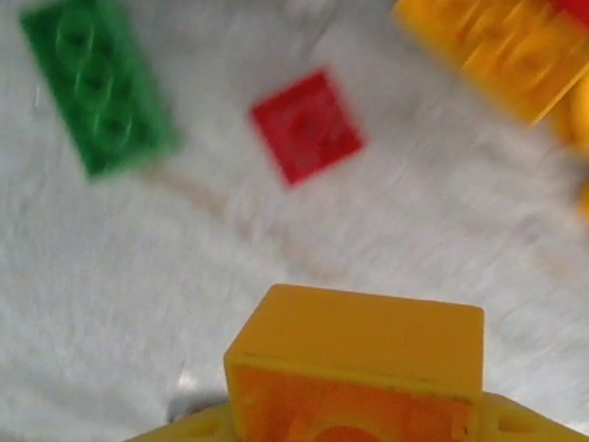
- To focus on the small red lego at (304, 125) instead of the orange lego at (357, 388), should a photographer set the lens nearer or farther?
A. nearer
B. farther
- B
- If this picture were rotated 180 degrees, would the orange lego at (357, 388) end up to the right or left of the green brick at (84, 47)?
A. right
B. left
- B
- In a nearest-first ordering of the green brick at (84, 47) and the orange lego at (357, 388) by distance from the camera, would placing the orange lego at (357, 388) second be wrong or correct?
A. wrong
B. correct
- A
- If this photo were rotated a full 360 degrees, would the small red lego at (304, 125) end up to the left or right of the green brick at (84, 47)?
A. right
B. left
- A
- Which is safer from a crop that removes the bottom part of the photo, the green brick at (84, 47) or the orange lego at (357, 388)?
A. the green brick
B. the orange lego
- A
